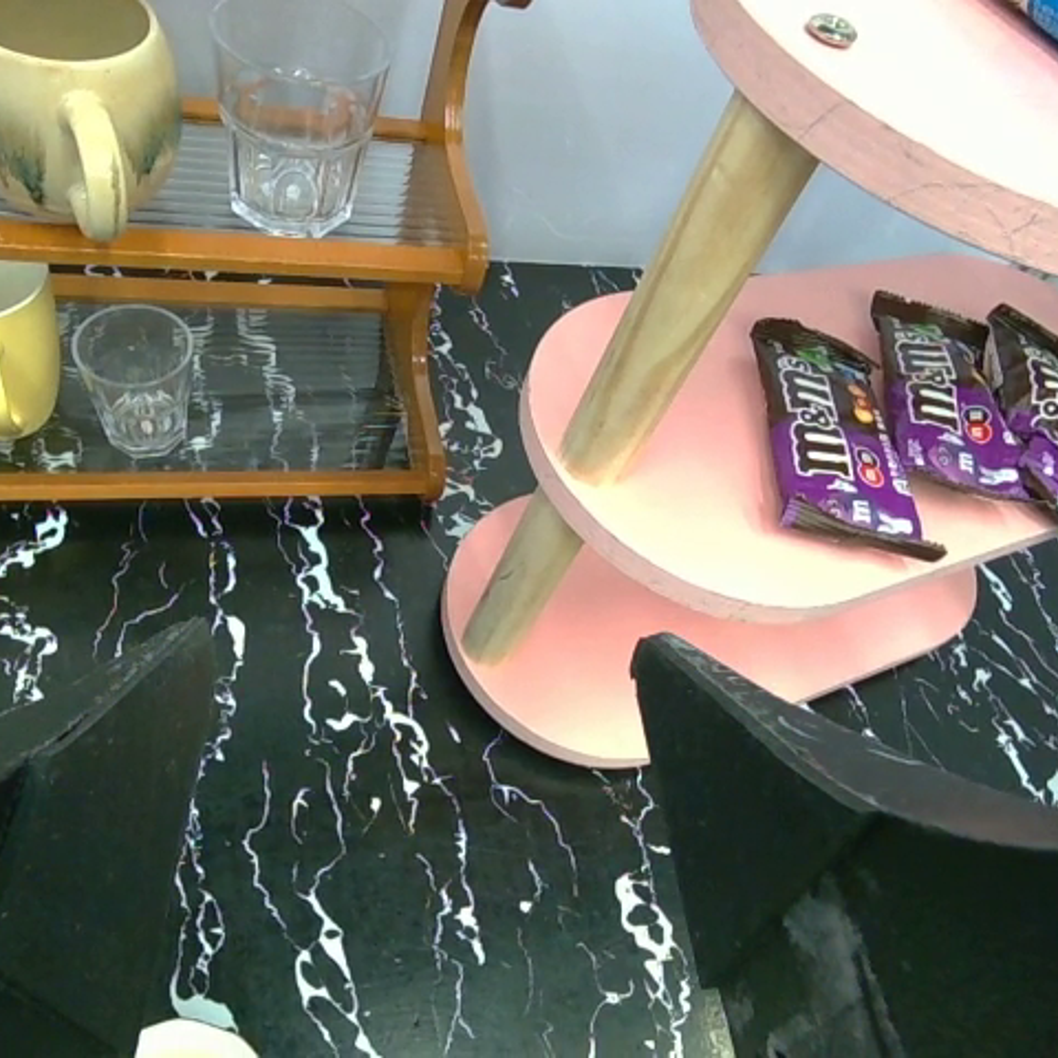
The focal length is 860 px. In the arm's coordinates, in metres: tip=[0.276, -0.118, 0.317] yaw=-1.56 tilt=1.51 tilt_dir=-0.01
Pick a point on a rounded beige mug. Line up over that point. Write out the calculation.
Rounded beige mug: at (58, 93)
Going straight down, the gripper lands at: (293, 973)
Offset right in the picture ~ -0.143 m
Offset up in the picture ~ 0.276 m
Picture right, in the arm's axes = (cos(yaw), sin(yaw)) = (cos(-1.56), sin(-1.56)) = (0.011, -1.000)
Picture up, in the arm's axes = (-sin(yaw), cos(yaw)) = (1.000, 0.011)
Move = offset right * picture right + offset up * picture up = -0.143 * (0.011, -1.000) + 0.276 * (1.000, 0.011) = (0.274, 0.146) m
Target = tip + move = (0.276, -0.118) + (0.274, 0.146) = (0.550, 0.028) m
Length of the move = sqrt(0.274**2 + 0.146**2) = 0.310 m
Lined up already (within 0.02 m)? 0.310 >= 0.02, so no
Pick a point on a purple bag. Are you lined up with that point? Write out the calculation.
Purple bag: at (843, 483)
Going straight down, the gripper lands at: (293, 973)
Offset right in the picture ~ 0.186 m
Offset up in the picture ~ 0.149 m
Picture right, in the arm's axes = (cos(yaw), sin(yaw)) = (cos(-1.56), sin(-1.56)) = (0.011, -1.000)
Picture up, in the arm's axes = (-sin(yaw), cos(yaw)) = (1.000, 0.011)
Move = offset right * picture right + offset up * picture up = 0.186 * (0.011, -1.000) + 0.149 * (1.000, 0.011) = (0.151, -0.184) m
Target = tip + move = (0.276, -0.118) + (0.151, -0.184) = (0.427, -0.302) m
Length of the move = sqrt(0.151**2 + (-0.184)**2) = 0.238 m
Lined up (within 0.02 m)? 0.238 >= 0.02, so no
